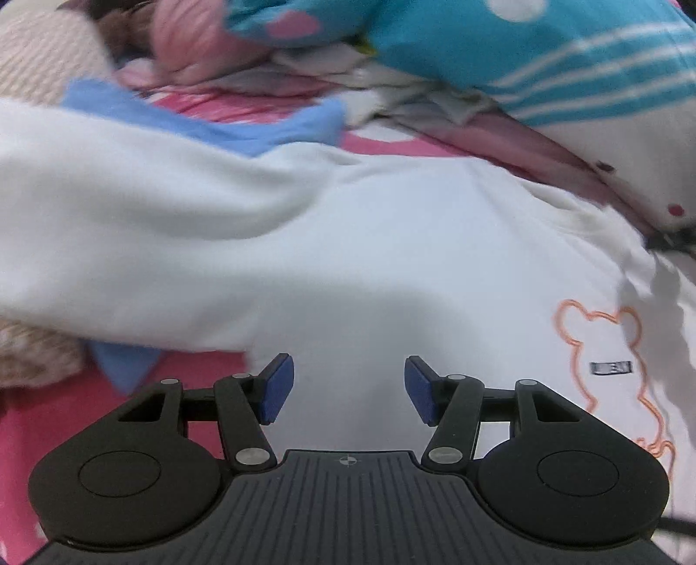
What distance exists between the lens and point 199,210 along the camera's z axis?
0.185 metres

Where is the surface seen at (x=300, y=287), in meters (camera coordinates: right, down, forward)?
(-0.033, -0.002, 0.208)

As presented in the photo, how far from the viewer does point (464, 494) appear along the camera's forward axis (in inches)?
2.01

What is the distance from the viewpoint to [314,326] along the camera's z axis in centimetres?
20.1

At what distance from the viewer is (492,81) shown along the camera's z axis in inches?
9.42

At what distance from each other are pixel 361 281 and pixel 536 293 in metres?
0.137

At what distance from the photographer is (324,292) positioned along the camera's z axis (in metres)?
0.211

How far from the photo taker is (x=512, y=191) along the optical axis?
11.15 inches

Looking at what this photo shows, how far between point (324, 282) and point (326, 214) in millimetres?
67

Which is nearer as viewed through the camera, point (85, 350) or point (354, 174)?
point (85, 350)

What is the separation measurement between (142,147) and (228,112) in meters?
0.257

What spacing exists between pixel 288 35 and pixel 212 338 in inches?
12.69

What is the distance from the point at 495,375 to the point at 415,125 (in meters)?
0.290

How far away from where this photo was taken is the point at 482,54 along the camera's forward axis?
221 mm

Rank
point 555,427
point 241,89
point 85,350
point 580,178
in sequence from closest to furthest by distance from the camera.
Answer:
point 555,427 → point 85,350 → point 580,178 → point 241,89

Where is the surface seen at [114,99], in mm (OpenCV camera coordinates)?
(-174, -140, 159)

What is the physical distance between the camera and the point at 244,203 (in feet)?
0.677

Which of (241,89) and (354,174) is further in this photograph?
(241,89)

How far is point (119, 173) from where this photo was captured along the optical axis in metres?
0.147

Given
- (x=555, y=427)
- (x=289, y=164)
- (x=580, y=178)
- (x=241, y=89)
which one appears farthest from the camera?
(x=241, y=89)

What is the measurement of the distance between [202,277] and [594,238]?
32.9cm

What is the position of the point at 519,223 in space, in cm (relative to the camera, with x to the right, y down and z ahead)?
(14.7, -5.9, 25.4)

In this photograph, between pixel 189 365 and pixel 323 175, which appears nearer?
pixel 189 365
